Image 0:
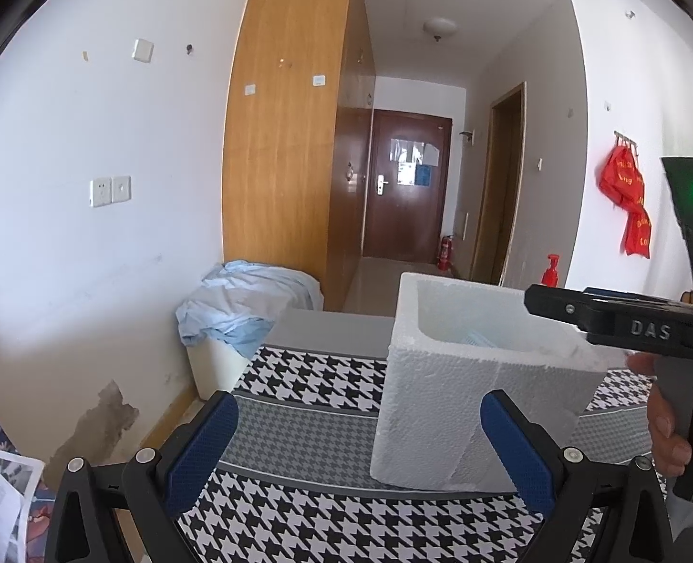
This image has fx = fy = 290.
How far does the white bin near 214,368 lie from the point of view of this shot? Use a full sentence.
The depth of the white bin near 214,368 is 3.8 ft.
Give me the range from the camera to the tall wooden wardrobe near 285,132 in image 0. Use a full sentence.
The tall wooden wardrobe near 285,132 in image 0 sits 4.2 ft from the camera.
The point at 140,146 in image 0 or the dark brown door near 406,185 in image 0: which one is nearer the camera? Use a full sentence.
Checking the point at 140,146 in image 0 against the dark brown door near 406,185 in image 0, the one with less depth is the point at 140,146 in image 0.
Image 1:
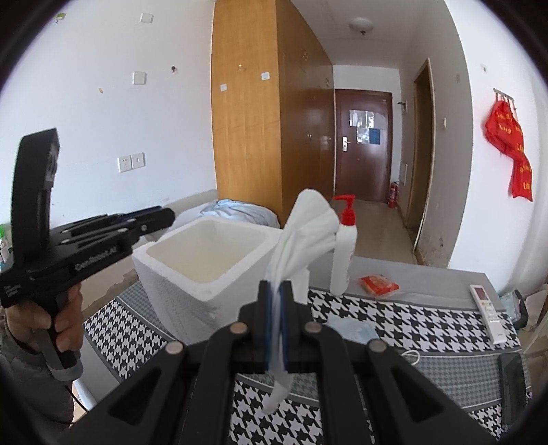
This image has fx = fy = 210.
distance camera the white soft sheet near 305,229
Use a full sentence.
From the viewpoint of this photo, the white soft sheet near 305,229 is 0.5 ft away.
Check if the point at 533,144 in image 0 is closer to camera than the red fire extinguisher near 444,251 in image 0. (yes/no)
yes
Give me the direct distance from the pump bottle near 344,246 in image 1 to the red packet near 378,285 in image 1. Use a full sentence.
The real-world distance between the pump bottle near 344,246 in image 1 and the red packet near 378,285 in image 1 is approximately 0.4 ft.
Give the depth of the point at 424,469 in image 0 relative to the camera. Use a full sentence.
The point at 424,469 in image 0 appears at a camera distance of 0.7 ft.
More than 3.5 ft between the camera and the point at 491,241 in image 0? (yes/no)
yes
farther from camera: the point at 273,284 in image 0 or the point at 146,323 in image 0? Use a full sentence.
Depth comparison of the point at 273,284 in image 0 and the point at 146,323 in image 0: the farther is the point at 273,284 in image 0.
